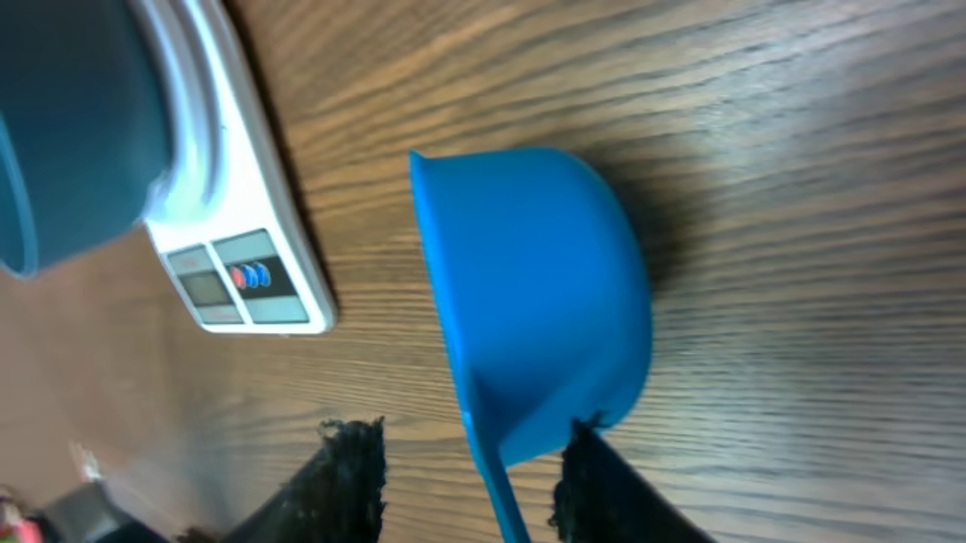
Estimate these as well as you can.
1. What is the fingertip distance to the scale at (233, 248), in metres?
0.226 metres.
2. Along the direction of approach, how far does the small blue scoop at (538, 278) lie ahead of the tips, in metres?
0.022 metres.
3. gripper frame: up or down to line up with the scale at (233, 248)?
Down.
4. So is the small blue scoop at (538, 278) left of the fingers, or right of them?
Right.
